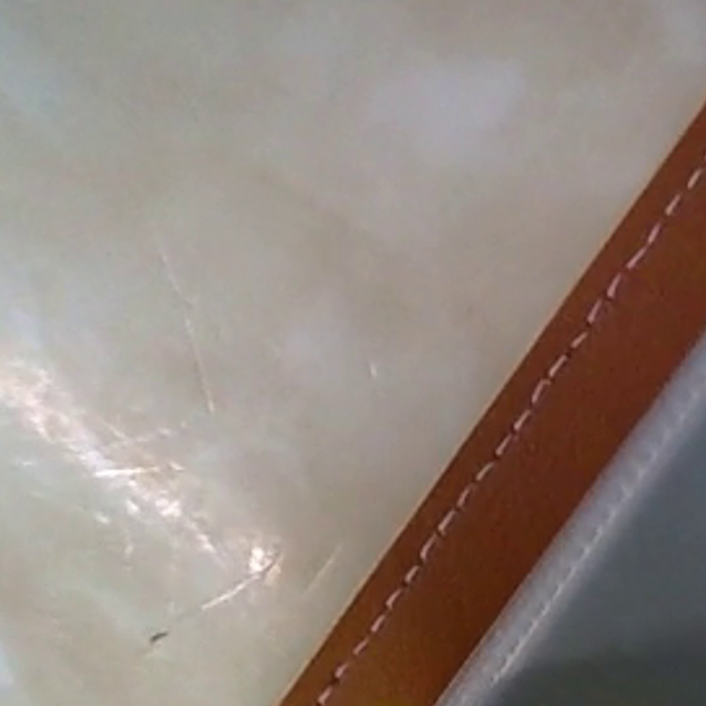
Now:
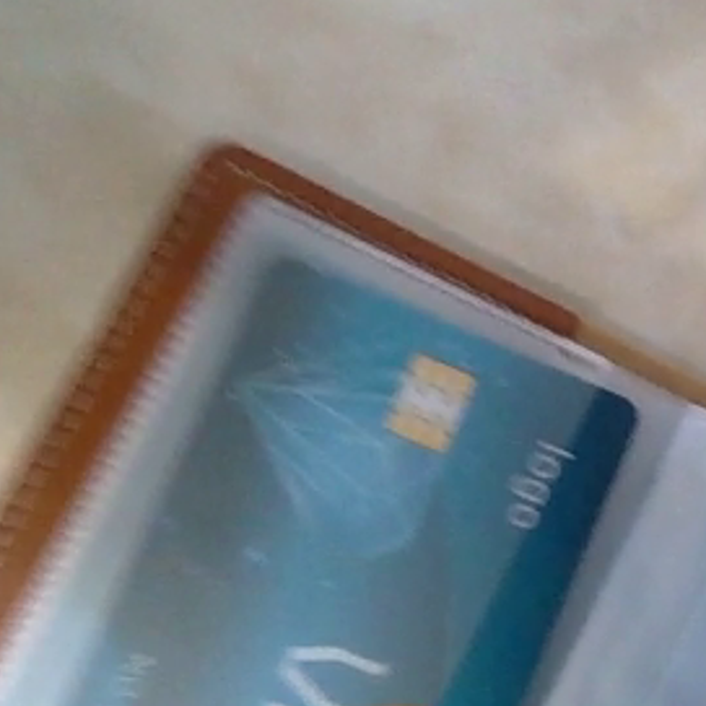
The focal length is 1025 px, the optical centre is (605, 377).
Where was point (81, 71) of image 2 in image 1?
out of view
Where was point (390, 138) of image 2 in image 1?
out of view
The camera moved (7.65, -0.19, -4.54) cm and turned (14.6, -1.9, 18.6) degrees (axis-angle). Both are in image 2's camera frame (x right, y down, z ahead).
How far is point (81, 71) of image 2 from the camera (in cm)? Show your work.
In image 1: out of view, so can't triangulate
Depth ≈ 14.9 cm
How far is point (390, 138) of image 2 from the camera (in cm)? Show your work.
In image 1: out of view, so can't triangulate
Depth ≈ 14.7 cm
